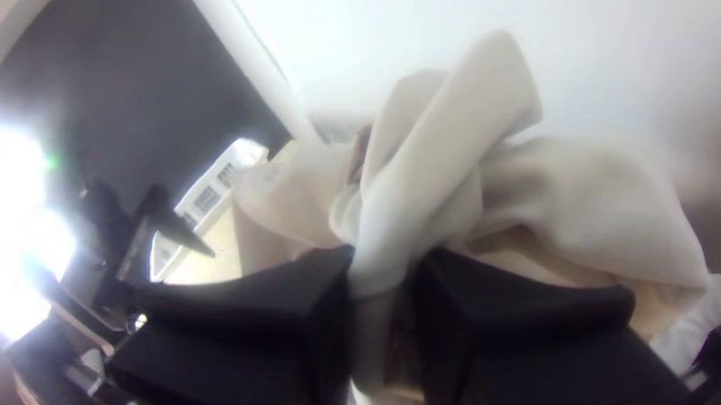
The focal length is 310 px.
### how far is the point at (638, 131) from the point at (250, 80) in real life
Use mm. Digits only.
1783

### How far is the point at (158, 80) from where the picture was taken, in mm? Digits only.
1332

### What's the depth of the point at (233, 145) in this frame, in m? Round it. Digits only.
1.18

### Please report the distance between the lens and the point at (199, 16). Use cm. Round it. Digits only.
133

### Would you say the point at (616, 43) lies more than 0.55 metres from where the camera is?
No.

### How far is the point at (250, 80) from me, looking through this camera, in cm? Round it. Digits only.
162

